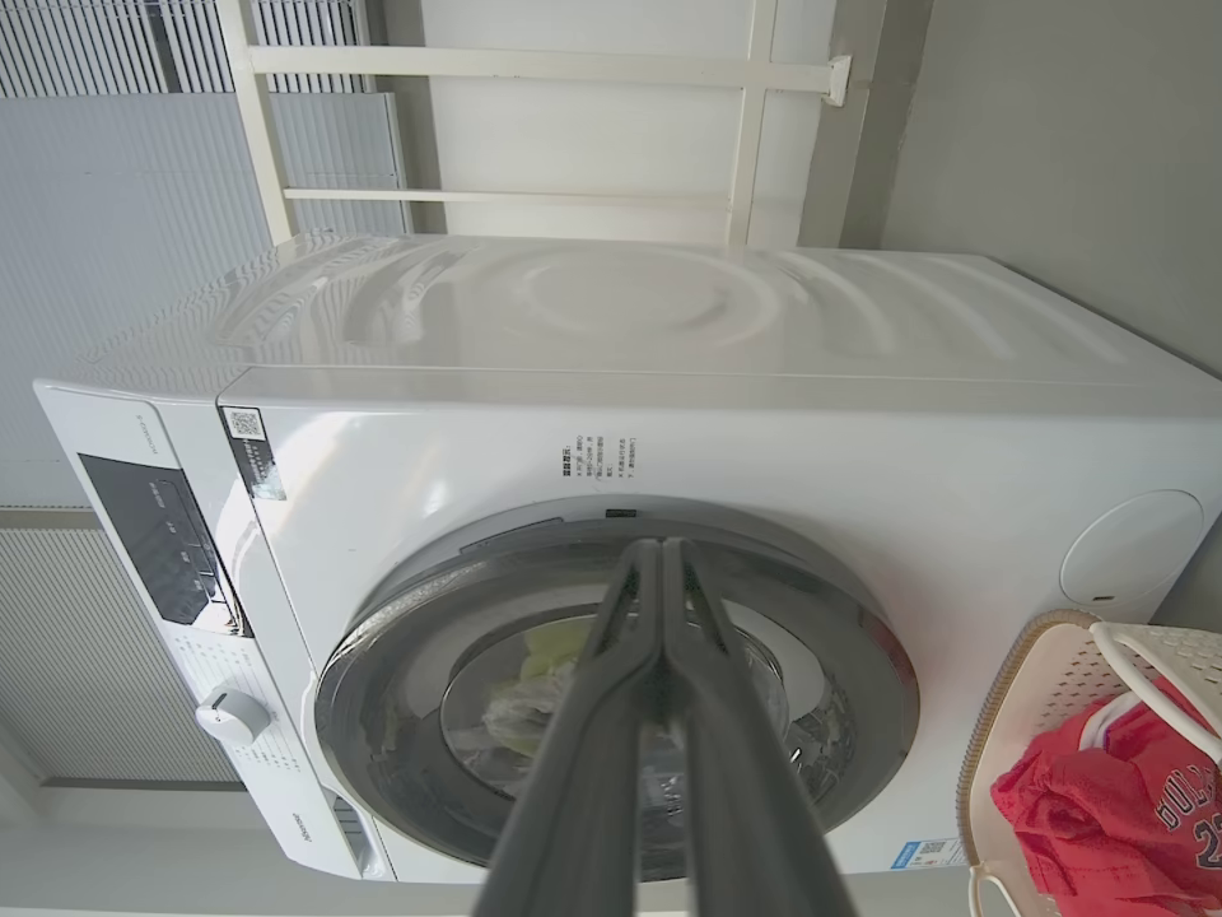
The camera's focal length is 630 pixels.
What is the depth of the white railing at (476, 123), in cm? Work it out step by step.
Actual span ≈ 71.9 cm
Endpoints: (243, 123), (761, 123)
Span in pixels = 761 − 243 = 518 px
Depth = focal length × actual span ÷ span in pixels = 630 × 71.9 ÷ 518 = 87.4 cm
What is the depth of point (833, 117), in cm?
91.0
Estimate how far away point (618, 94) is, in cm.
91.1
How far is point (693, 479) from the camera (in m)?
0.37
